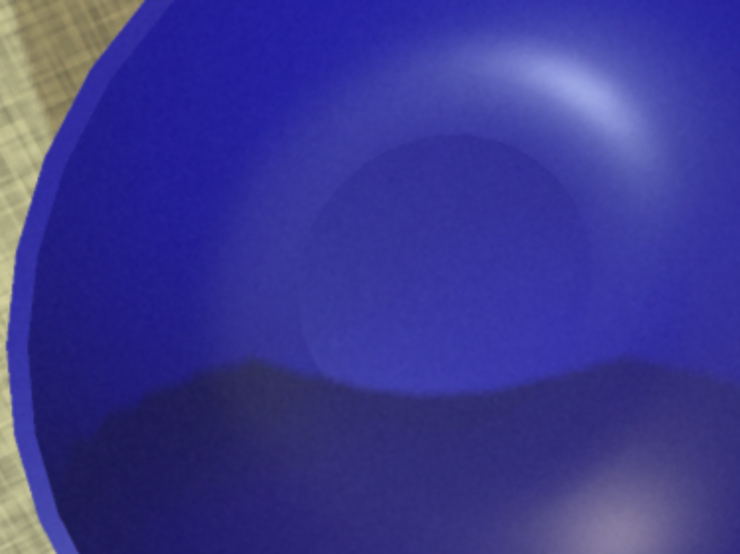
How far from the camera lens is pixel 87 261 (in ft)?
0.517

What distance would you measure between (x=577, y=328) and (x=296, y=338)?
63mm

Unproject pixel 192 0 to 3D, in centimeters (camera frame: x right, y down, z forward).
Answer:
(-2.6, -4.1, 14.0)

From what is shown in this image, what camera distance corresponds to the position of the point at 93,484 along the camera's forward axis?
6.35 inches

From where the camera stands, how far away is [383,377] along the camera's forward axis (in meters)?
0.206

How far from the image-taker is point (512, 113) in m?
0.197

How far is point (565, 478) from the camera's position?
21.4 cm

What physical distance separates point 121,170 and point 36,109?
1.49 inches

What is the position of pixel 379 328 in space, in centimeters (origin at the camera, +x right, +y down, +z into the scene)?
(0.2, 1.1, 20.4)

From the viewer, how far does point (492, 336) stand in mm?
209

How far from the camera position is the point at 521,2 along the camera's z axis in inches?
7.09

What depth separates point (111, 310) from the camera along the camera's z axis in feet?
0.550
